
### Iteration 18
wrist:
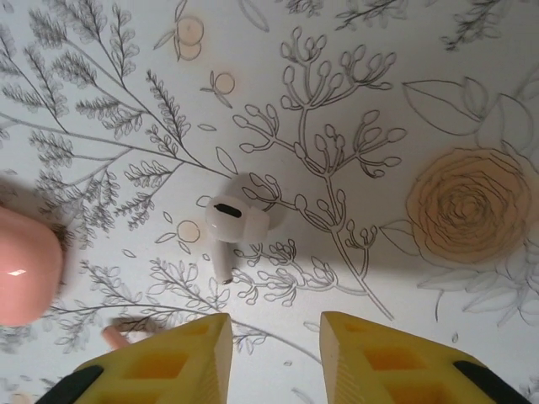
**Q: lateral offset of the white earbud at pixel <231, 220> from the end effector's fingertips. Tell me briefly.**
About 14 millimetres left.

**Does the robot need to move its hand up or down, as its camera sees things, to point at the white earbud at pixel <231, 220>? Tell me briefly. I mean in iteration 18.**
Up, toward the white earbud at pixel <231, 220>.

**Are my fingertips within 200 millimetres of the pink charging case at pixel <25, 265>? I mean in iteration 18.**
Yes


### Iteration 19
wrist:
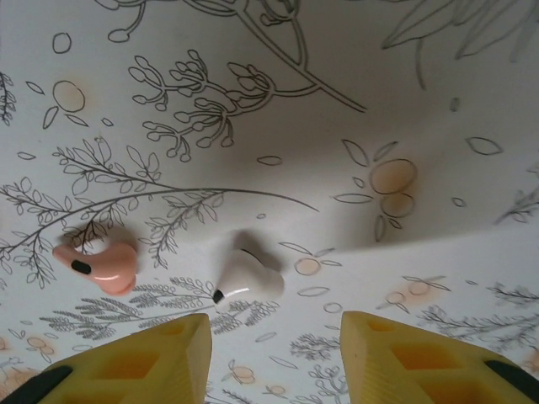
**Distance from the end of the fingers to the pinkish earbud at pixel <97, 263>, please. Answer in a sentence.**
That's about 62 millimetres.

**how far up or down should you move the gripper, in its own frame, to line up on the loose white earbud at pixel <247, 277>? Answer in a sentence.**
It's 5 millimetres up.


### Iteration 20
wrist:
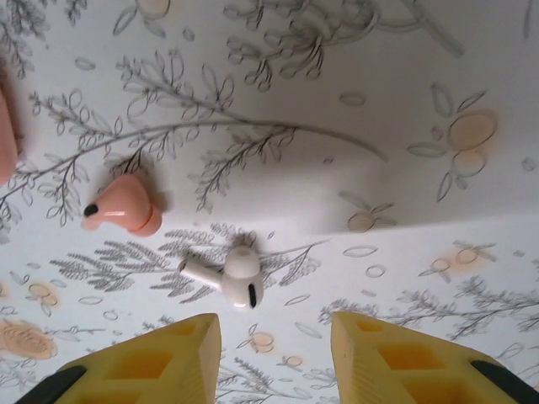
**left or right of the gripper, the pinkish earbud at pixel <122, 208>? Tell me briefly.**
Left!


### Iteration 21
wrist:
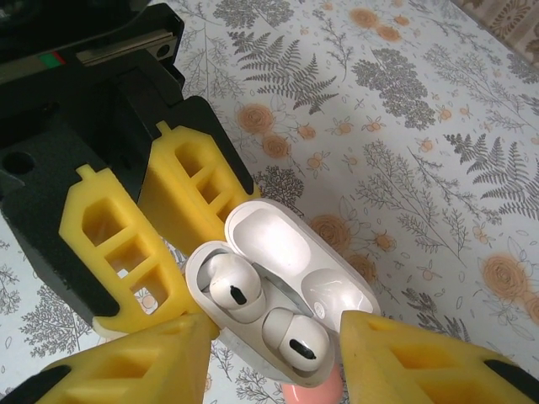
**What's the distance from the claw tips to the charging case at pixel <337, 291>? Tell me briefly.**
Roughly 25 millimetres.


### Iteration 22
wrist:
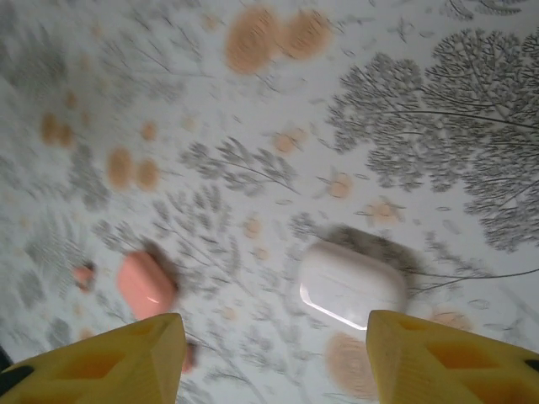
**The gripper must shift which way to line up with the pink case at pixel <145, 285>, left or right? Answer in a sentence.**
That's left.

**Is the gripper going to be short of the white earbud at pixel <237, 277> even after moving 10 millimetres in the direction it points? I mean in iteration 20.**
Yes

